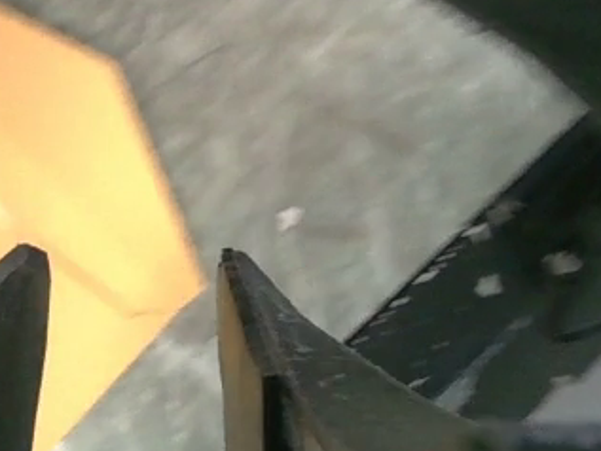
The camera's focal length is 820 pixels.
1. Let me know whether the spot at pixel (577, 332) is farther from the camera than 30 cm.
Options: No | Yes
Yes
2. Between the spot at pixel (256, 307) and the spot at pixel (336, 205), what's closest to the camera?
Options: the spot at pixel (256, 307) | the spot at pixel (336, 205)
the spot at pixel (256, 307)
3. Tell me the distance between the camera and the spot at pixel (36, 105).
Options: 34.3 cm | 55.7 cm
34.3 cm
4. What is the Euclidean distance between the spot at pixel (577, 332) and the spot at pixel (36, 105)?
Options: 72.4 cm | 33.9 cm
33.9 cm
